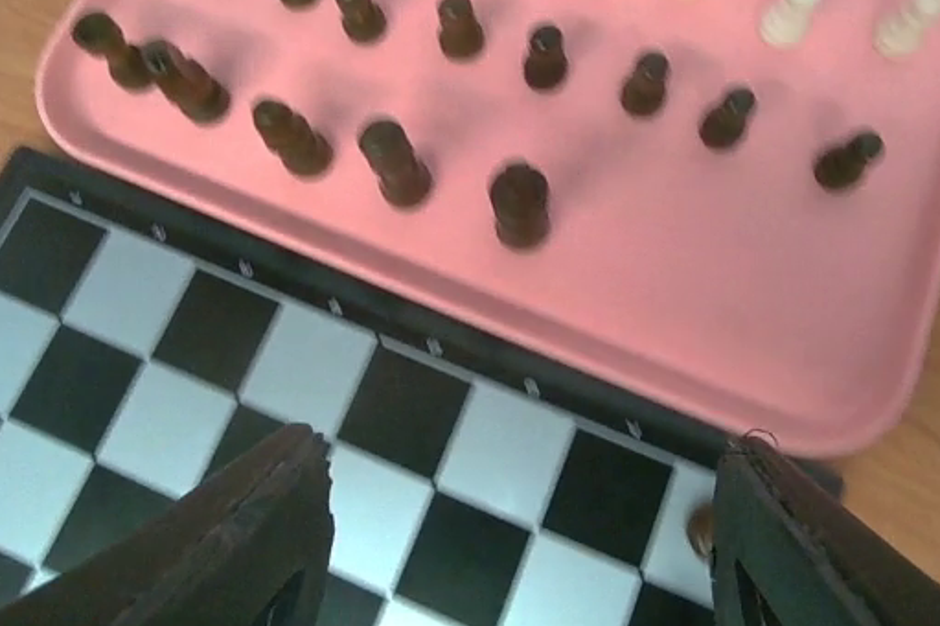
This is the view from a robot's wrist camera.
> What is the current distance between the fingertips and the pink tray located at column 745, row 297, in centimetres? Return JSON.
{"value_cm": 15.6}
